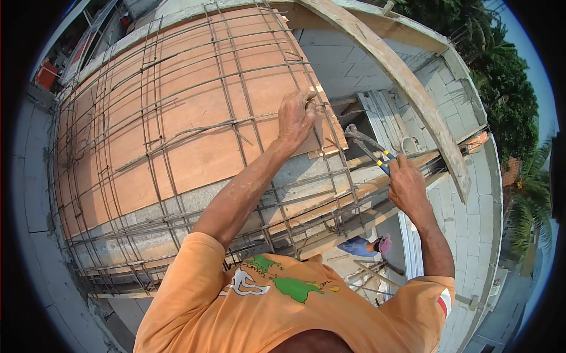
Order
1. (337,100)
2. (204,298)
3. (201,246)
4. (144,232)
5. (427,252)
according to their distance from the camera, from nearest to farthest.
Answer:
1. (204,298)
2. (201,246)
3. (427,252)
4. (144,232)
5. (337,100)

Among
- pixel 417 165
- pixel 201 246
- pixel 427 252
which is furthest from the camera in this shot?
pixel 417 165

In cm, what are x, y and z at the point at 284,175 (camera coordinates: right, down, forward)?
(-1.2, -0.4, 42.4)

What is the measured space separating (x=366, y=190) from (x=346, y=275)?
389.7 cm

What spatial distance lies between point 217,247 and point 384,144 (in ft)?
6.369

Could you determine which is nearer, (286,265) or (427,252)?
(427,252)

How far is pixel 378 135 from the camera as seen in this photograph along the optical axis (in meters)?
1.741

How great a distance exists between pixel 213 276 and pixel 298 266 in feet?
0.718

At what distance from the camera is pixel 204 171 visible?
15.13 inches

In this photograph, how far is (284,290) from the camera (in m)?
0.226

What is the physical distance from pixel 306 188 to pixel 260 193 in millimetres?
148

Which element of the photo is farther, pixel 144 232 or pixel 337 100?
pixel 337 100

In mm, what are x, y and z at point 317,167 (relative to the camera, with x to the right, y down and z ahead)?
(71, -24, 443)

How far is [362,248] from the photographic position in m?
1.982

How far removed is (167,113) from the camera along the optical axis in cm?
38.3

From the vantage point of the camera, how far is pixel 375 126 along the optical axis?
175.3 cm

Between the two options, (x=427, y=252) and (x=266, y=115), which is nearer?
(x=427, y=252)

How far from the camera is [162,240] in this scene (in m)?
0.357

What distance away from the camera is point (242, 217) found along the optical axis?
302mm

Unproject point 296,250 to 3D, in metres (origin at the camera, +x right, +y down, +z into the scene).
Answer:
(0.018, 0.182, 0.417)

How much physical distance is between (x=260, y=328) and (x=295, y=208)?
0.991 ft

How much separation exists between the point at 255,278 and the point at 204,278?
0.351 ft

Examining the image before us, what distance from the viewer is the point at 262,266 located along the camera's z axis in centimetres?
31.5
